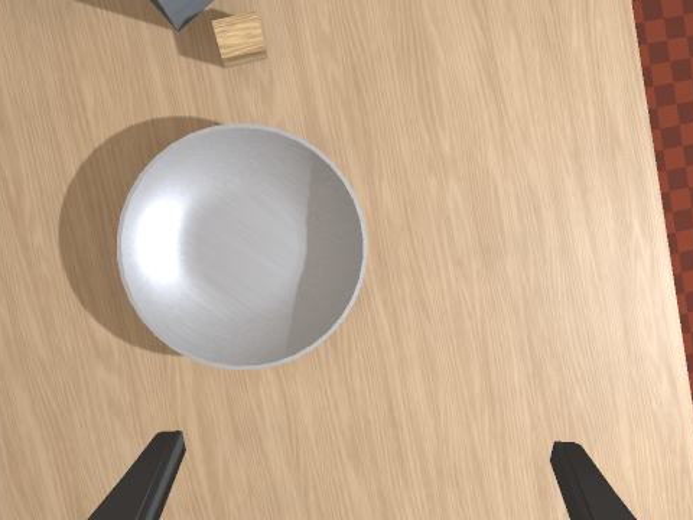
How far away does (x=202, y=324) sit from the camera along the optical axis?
0.41 metres

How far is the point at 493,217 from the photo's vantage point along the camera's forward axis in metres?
0.44

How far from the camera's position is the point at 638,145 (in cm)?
44.5

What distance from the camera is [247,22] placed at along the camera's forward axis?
389 millimetres

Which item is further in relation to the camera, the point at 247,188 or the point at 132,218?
the point at 247,188

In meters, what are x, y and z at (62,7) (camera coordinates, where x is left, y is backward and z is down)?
(0.202, -0.400, -0.180)

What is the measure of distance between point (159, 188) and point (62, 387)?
0.17 metres

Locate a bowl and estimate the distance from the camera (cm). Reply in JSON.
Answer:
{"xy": [241, 246], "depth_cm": 41.8}

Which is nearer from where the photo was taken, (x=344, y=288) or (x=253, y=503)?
(x=344, y=288)

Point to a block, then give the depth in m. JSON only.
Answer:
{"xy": [240, 39], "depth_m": 0.389}

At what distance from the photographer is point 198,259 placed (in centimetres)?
41.6

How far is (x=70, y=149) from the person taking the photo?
40.7 centimetres

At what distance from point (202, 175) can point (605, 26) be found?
0.33 metres

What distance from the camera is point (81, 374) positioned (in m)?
0.42

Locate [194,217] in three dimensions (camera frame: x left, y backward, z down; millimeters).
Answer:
(113, -414, -32)

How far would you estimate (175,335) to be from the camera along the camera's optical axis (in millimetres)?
394

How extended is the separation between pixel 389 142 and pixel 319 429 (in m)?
0.23

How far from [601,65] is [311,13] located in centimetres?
23.1
